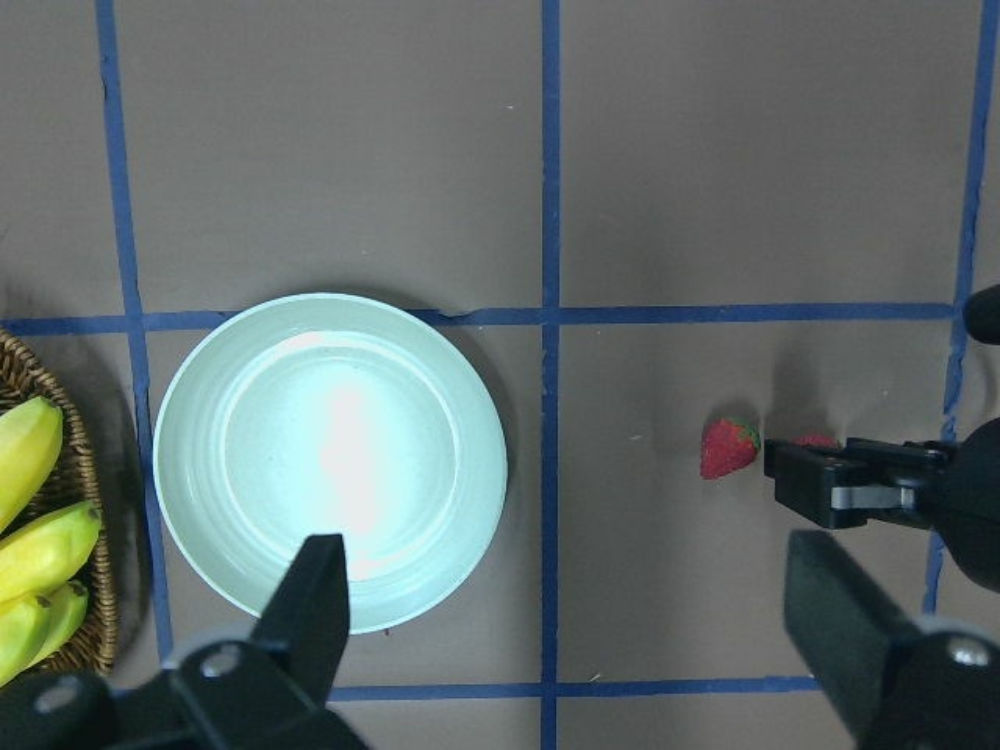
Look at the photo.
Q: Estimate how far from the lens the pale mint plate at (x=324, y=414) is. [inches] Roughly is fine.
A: 17 inches
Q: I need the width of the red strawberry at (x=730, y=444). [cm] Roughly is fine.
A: 3 centimetres
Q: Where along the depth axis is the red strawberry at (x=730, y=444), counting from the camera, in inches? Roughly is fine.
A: 17 inches
